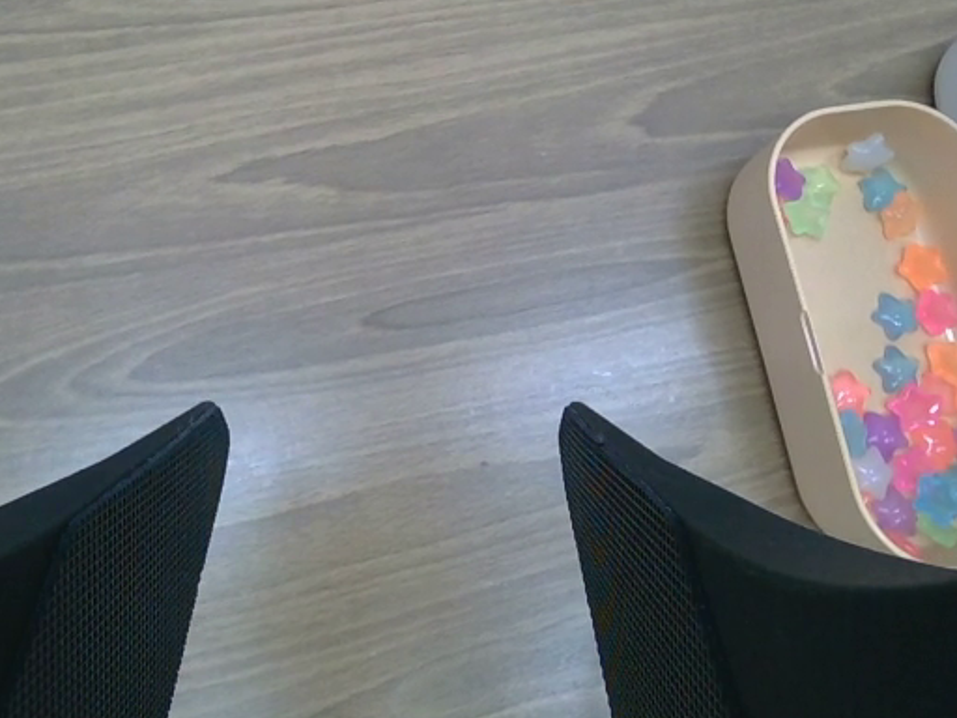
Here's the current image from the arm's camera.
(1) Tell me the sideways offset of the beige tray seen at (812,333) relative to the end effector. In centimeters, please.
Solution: 15.8 centimeters to the right.
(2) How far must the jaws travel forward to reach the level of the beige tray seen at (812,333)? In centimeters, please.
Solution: That'd be 9.7 centimeters.
